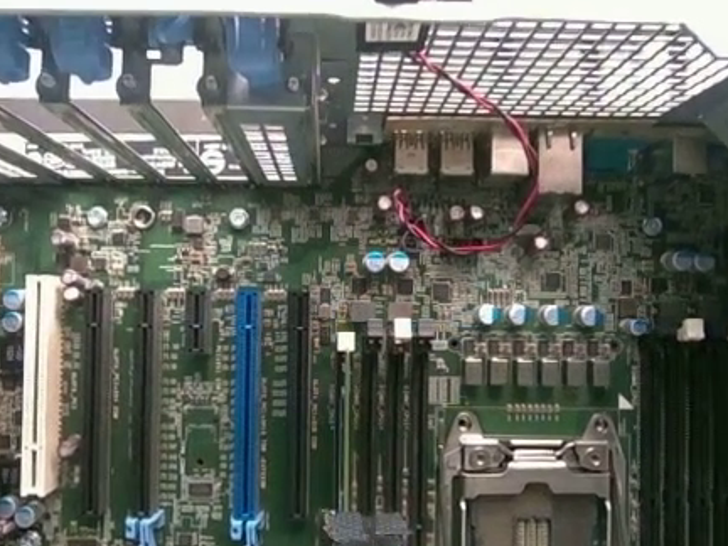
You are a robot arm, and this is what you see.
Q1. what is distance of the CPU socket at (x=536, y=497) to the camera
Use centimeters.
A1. approx. 26.9 cm

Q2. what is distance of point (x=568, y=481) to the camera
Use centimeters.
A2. approx. 26.5 cm

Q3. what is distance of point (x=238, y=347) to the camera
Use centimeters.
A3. approx. 26.1 cm

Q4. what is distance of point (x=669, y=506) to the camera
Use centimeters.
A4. approx. 27.1 cm

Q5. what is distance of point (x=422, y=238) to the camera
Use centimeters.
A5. approx. 27.2 cm

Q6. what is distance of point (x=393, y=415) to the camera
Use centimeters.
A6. approx. 26.9 cm

